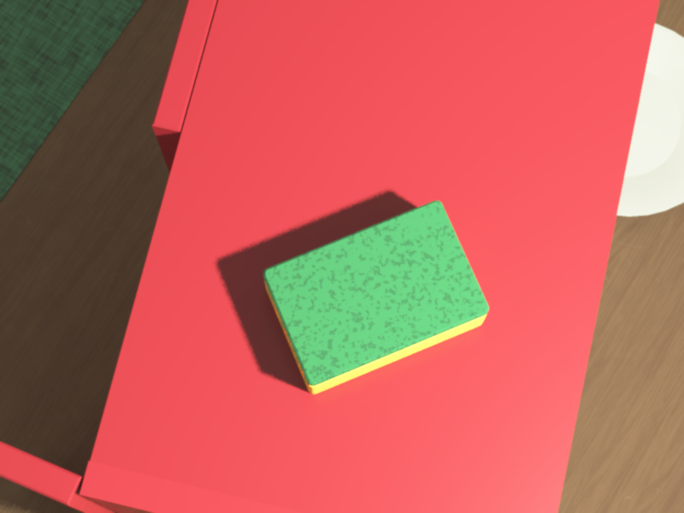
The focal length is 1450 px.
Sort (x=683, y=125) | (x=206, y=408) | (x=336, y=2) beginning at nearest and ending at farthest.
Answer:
1. (x=206, y=408)
2. (x=336, y=2)
3. (x=683, y=125)

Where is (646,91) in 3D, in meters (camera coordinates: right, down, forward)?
(0.289, -0.157, 1.376)

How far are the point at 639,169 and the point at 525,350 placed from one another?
28.51 inches

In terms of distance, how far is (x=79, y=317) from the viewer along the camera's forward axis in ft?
4.344

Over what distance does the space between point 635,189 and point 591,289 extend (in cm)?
69.1

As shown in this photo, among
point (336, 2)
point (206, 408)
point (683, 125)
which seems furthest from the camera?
point (683, 125)

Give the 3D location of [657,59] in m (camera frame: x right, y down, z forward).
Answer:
(0.300, -0.187, 1.378)

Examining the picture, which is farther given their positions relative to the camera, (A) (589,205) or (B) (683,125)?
(B) (683,125)

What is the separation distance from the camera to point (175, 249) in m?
0.681

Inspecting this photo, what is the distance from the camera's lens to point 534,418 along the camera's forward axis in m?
0.663

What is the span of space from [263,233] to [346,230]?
39 millimetres

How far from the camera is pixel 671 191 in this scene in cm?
134.2

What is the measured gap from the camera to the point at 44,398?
4.285 ft

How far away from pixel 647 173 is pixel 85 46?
1.066 metres

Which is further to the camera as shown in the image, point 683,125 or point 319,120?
point 683,125

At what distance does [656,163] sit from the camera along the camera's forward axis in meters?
1.359

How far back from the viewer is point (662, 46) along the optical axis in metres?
1.377

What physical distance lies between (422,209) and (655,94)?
77.7cm

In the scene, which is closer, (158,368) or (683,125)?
(158,368)

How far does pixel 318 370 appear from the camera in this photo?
63.7 centimetres

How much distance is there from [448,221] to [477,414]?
0.294ft

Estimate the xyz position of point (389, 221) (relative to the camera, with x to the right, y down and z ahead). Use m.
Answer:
(0.021, -0.016, 0.654)

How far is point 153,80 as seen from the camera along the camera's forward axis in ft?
4.527
